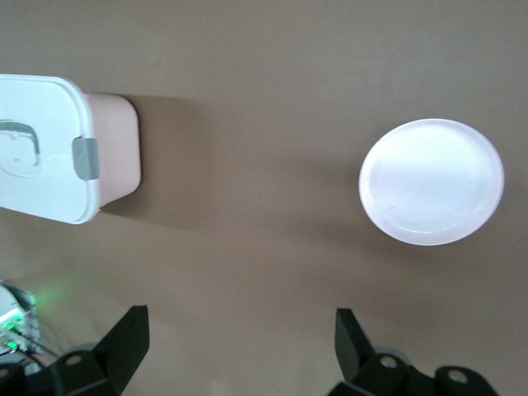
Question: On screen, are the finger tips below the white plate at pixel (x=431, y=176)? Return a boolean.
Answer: true

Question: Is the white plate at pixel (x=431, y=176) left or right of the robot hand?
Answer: right

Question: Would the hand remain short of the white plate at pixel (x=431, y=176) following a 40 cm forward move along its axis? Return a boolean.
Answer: false

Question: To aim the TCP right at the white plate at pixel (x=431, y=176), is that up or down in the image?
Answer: up

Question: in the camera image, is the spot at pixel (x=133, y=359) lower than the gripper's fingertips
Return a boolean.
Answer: true

